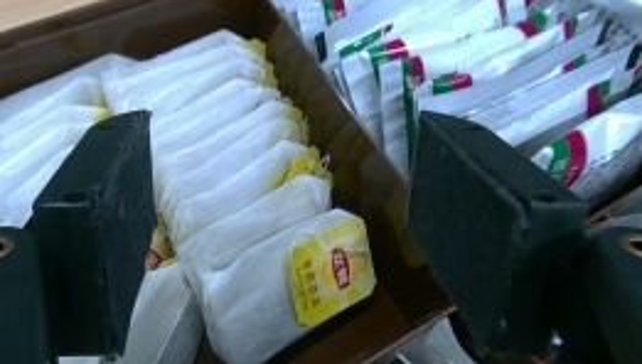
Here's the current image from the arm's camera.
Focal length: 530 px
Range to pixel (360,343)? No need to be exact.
Somewhere near 18 centimetres.
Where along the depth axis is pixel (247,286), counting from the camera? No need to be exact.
I'd estimate 15 centimetres.
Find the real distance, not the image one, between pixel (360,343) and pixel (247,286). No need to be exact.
Around 5 centimetres, point to point.
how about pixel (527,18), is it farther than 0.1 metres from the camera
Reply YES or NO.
YES.
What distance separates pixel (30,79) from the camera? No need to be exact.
Its depth is about 16 centimetres.
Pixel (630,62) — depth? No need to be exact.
20 centimetres.
